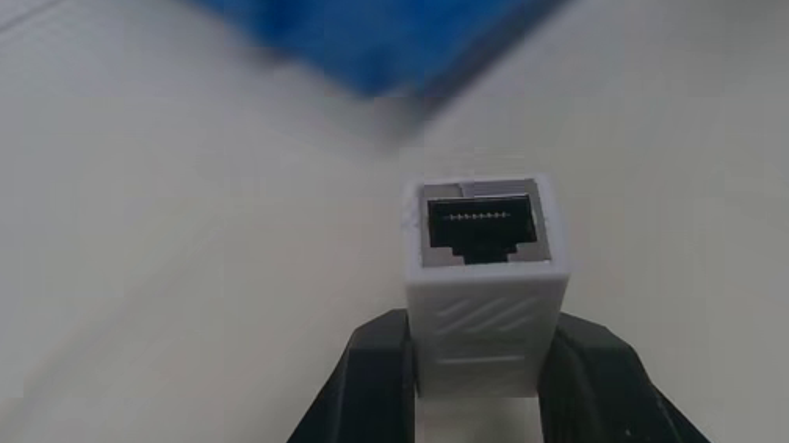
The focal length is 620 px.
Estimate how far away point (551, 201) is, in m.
0.082
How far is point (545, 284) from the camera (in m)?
0.078
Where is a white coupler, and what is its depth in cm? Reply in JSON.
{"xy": [482, 296], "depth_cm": 8.0}
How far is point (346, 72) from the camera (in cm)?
15.7
